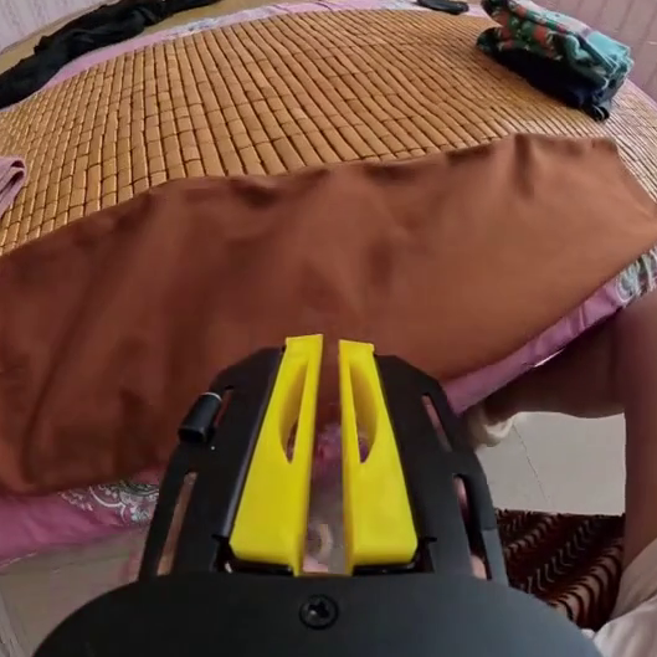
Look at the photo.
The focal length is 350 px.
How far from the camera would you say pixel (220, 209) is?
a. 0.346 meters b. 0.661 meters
a. 0.346 meters

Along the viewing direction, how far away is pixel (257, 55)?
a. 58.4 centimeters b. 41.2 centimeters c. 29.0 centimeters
a. 58.4 centimeters

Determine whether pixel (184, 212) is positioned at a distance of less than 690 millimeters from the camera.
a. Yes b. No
a. Yes

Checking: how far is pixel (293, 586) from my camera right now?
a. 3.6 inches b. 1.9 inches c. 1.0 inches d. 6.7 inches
b. 1.9 inches

